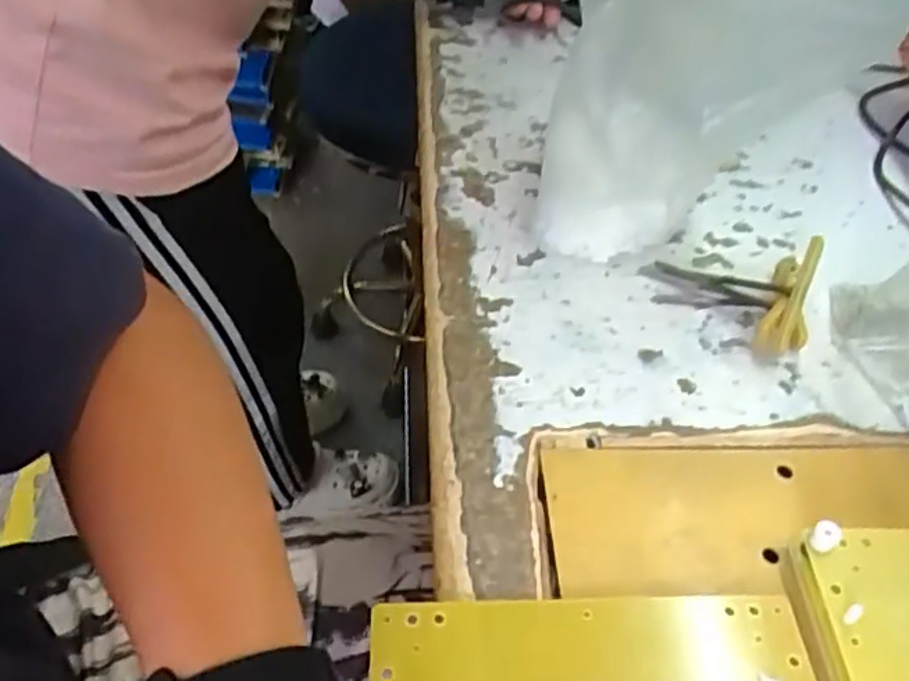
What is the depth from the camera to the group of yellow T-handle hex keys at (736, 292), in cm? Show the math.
Edge pixels: (640, 272), (823, 243)
Physical size across the view ≈ 11.5 cm
Size in the image = √((823 - 640)² + (272 - 243)²) = 185 px
Focal length ≈ 770 px
Depth = focal length · physical size / size in the image = 770 · 11.5 / 185 = 47.9 cm
